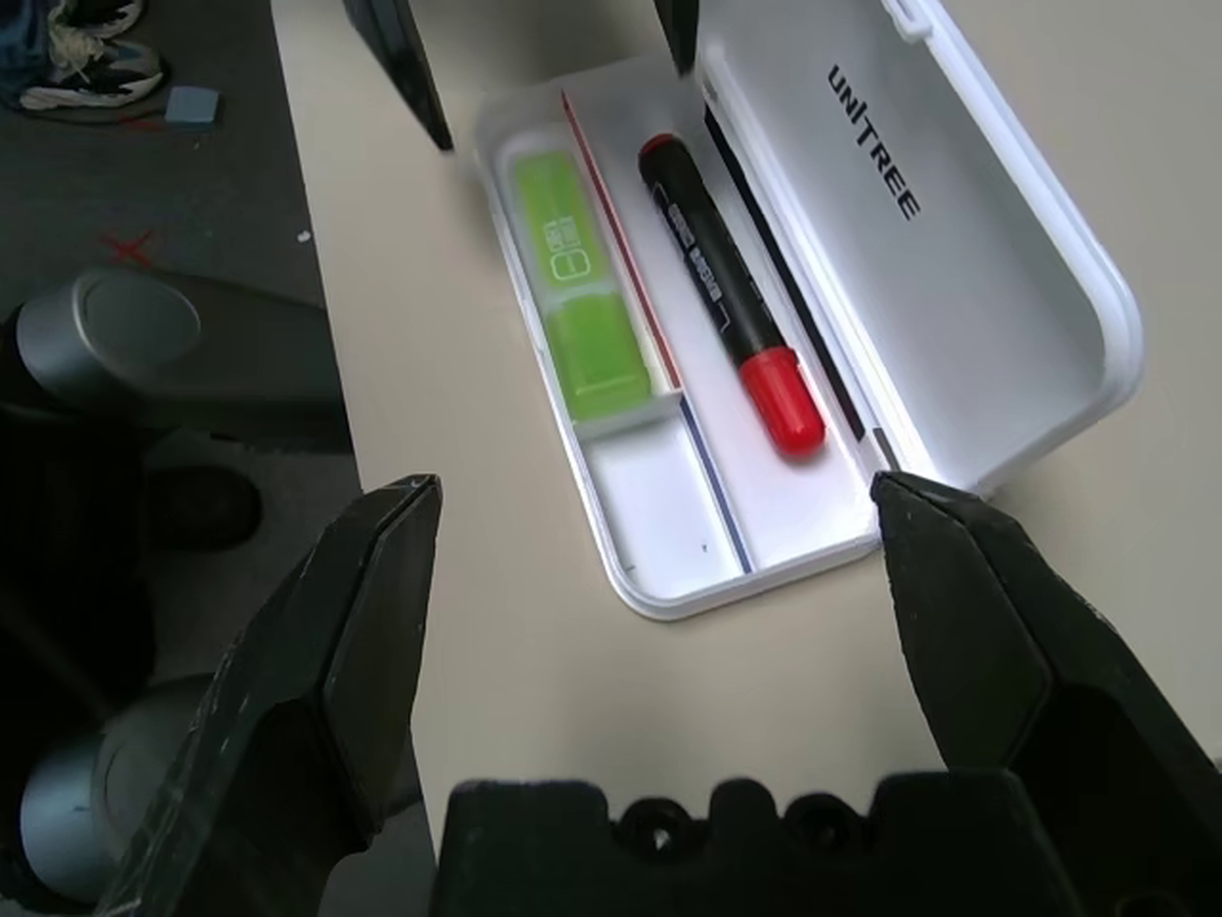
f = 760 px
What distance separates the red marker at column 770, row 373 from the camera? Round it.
Roughly 0.23 m.
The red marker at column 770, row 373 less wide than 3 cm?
yes
